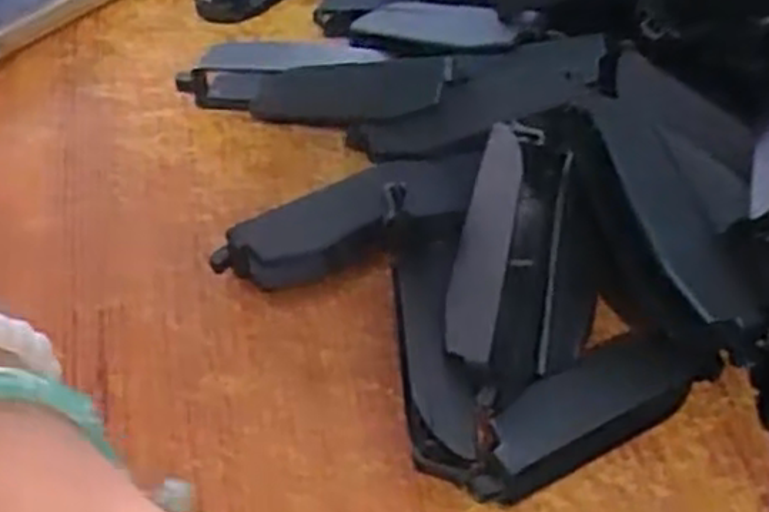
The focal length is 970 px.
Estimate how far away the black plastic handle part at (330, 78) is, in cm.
31.6
